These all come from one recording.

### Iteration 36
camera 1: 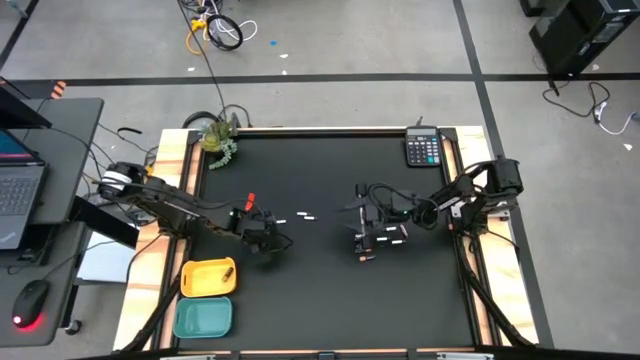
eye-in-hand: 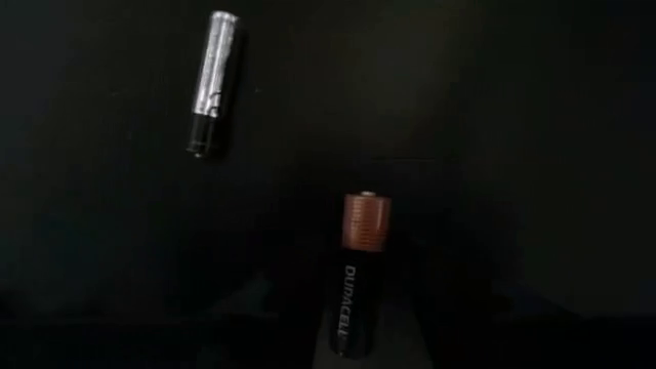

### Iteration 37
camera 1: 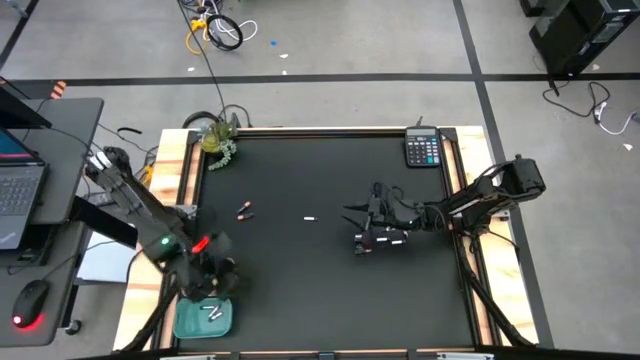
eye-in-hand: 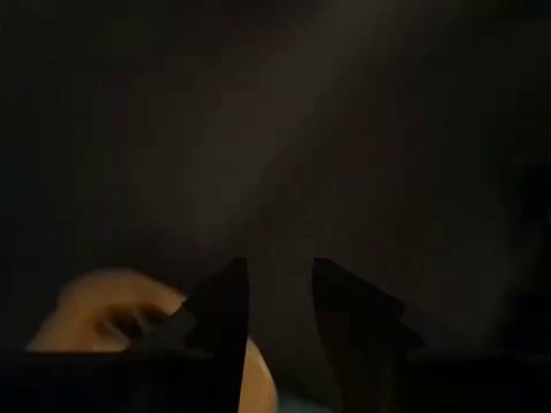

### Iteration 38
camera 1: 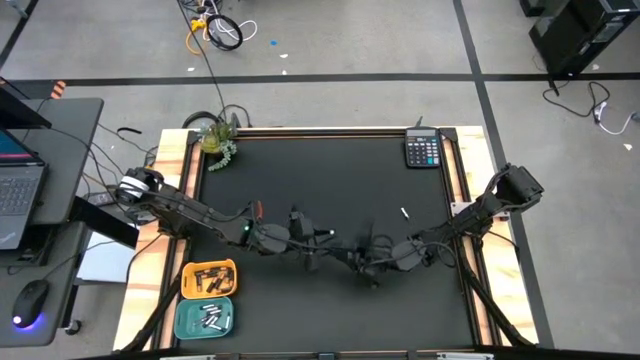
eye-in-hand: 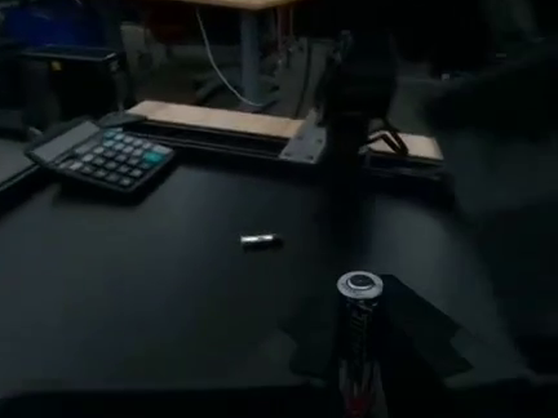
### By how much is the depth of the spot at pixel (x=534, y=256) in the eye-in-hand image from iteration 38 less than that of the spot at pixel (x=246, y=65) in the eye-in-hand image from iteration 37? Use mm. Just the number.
168

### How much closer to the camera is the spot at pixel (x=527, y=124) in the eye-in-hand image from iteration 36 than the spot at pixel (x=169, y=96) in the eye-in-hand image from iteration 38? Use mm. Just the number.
2819

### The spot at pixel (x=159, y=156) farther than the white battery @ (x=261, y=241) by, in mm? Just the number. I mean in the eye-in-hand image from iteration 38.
133

